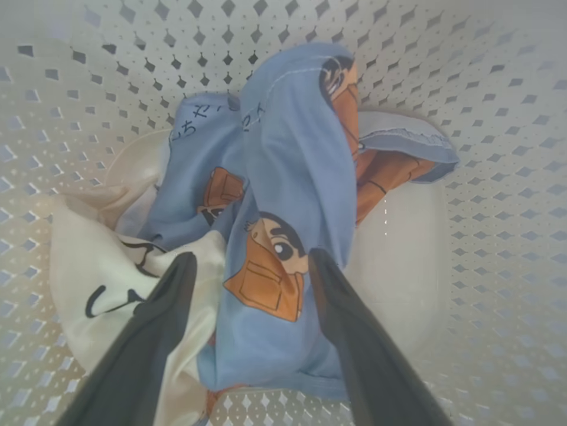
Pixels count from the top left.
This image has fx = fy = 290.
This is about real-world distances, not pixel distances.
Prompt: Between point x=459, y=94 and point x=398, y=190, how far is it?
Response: 7.2 centimetres

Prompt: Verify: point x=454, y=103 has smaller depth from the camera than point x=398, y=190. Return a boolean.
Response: true

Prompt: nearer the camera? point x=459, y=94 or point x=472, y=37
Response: point x=472, y=37

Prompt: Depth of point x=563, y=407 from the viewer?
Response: 13.1 centimetres

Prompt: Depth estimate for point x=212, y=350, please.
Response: 11.2 centimetres

